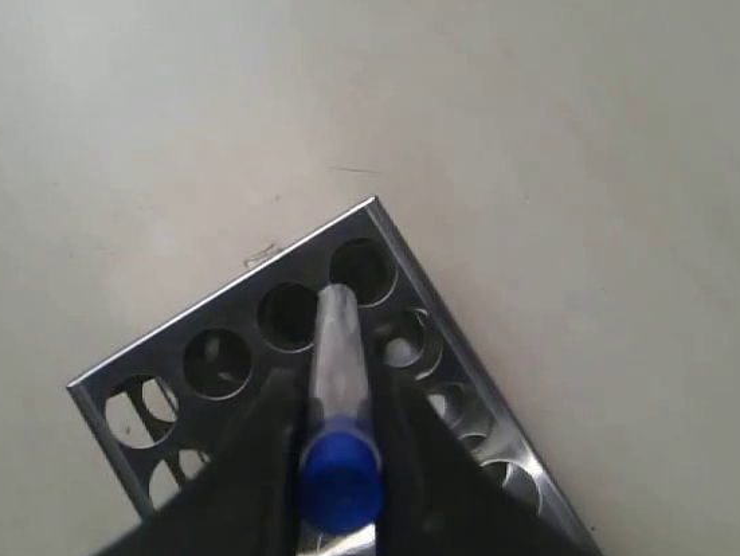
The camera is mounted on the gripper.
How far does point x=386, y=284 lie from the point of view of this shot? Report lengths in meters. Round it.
It's about 0.20 meters away.
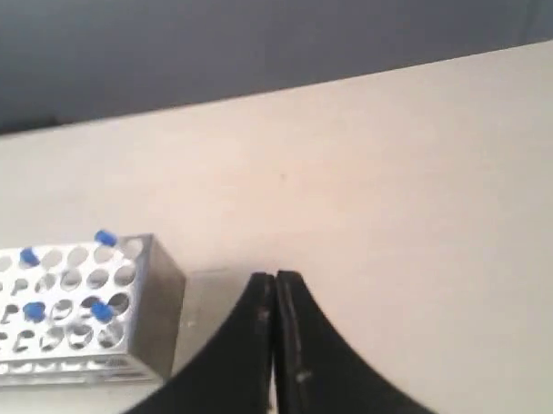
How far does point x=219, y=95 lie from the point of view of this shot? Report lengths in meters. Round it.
It's about 1.00 meters away.
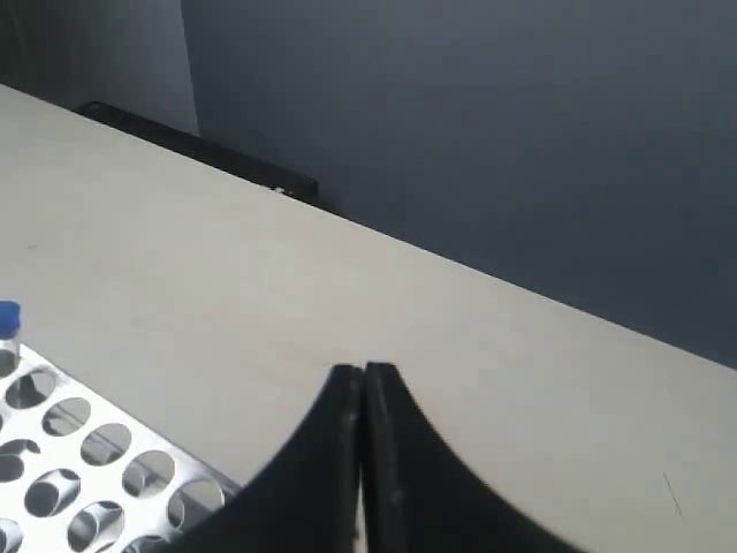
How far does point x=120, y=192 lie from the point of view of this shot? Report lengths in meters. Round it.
It's about 0.57 meters away.
